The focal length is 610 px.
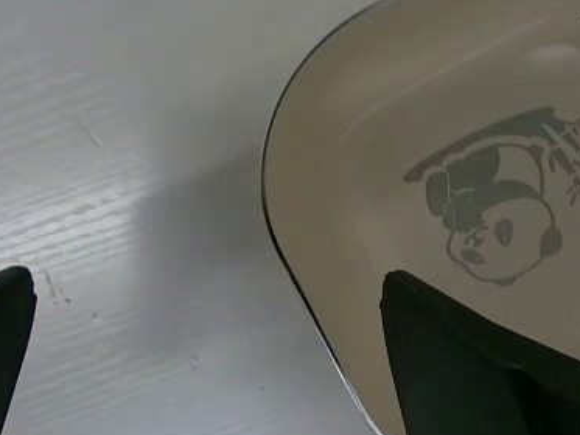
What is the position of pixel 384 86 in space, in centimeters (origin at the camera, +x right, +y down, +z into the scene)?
(2.9, -4.1, 19.4)

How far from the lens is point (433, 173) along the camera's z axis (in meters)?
0.20

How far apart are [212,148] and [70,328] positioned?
0.260ft

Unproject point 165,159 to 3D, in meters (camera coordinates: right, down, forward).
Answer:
(-0.041, -0.019, 0.197)

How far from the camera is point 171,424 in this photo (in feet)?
0.69

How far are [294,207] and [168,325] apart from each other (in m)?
0.06

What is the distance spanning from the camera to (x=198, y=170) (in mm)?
198

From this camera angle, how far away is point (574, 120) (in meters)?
0.20

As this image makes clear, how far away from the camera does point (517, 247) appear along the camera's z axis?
0.20 metres

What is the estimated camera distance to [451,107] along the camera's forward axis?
0.643 ft

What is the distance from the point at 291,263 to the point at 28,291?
0.09 metres

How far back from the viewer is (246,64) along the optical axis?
0.19m

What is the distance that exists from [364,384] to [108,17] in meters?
0.15

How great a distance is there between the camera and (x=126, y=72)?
0.634ft

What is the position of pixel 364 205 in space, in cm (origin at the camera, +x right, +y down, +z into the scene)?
(2.4, -0.4, 20.0)

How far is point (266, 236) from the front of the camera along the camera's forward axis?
202 mm

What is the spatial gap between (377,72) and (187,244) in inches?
3.24

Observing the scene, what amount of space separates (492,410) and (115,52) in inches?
6.12
